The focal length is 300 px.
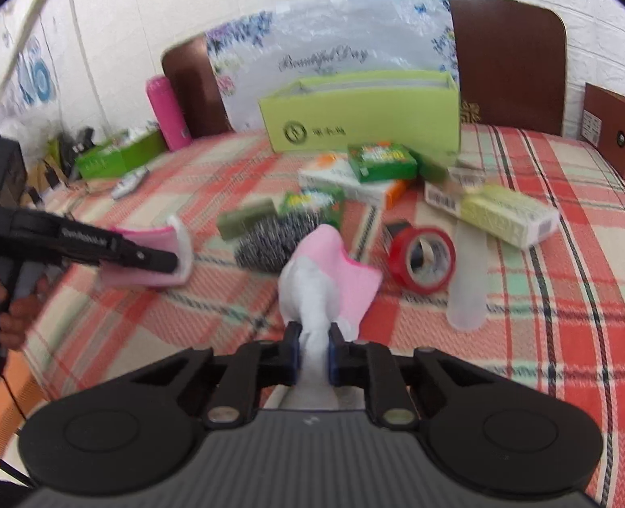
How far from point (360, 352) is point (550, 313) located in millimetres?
169

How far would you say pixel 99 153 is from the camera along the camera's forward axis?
70.3cm

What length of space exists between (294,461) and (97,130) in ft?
3.94

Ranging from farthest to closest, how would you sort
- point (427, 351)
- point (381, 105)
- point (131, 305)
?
1. point (381, 105)
2. point (131, 305)
3. point (427, 351)

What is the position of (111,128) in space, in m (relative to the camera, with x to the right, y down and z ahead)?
(-0.690, -0.432, 0.791)

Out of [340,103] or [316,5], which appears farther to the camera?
[316,5]

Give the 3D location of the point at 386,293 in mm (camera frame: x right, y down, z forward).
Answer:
(54, 29, 212)

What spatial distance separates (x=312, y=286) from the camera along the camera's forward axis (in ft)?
0.47

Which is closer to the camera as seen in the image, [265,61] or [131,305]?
[131,305]

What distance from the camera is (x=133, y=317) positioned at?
0.24 meters

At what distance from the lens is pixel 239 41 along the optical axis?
0.48 metres

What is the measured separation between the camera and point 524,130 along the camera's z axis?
0.38m

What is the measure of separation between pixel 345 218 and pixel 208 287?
0.14 m

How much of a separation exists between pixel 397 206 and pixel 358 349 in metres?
0.22

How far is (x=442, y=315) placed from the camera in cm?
18.7

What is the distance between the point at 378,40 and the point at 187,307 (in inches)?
19.55

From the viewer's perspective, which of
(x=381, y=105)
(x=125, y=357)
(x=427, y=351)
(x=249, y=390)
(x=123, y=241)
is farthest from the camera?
(x=381, y=105)

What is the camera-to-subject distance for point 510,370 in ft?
0.47

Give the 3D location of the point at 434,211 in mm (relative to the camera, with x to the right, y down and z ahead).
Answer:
(119, -42, 273)

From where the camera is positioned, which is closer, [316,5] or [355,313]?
[355,313]

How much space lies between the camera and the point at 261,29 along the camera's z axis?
0.45 meters

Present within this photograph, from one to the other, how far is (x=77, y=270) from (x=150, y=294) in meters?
0.19

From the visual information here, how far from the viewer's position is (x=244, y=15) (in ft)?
1.48
